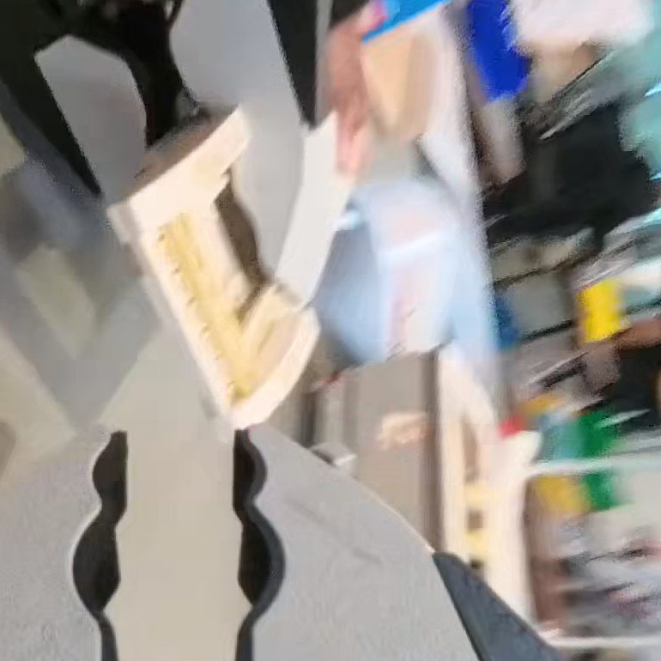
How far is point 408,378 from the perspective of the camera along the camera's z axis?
31.9 centimetres

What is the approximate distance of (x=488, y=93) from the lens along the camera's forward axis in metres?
2.777

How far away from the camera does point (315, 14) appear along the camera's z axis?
0.168 m

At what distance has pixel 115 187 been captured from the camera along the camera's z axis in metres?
0.204

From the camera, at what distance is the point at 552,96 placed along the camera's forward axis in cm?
537.4
